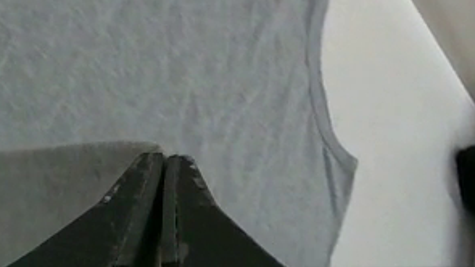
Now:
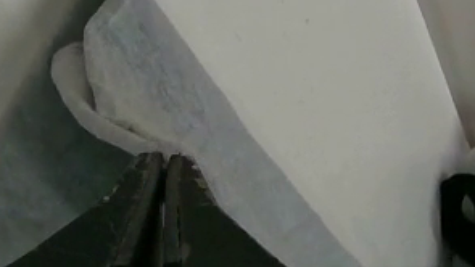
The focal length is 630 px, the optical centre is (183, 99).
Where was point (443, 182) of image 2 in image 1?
[458, 154]
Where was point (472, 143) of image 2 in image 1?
out of view
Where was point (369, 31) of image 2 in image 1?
[353, 9]
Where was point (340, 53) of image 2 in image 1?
[322, 23]
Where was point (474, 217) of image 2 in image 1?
out of view
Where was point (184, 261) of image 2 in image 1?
on the gripper
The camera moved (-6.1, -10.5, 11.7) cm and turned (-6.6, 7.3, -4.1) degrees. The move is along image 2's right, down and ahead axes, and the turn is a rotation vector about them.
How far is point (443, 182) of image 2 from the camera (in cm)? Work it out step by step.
Match in image 1: (458, 154)
Lens distortion: small
With the camera's turn undone = (458, 154) rotated by (6.6, -7.3, 4.1) degrees = (364, 96)
Shift in y = 96 - 182 = -86 px
Pixels from centre = 96 - 99 = -3 px
Depth = (focal length * move down - pixels from centre * move ahead) / shift = (630 * (-10.5) - (-3) * 11.7) / (-86) = (-6615 - (-35.1)) / (-86) = -6579.9 / (-86) = 76.5 cm
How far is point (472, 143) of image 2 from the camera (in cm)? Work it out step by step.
Match in image 1: out of view, so can't triangulate
Depth ~ 85.6 cm
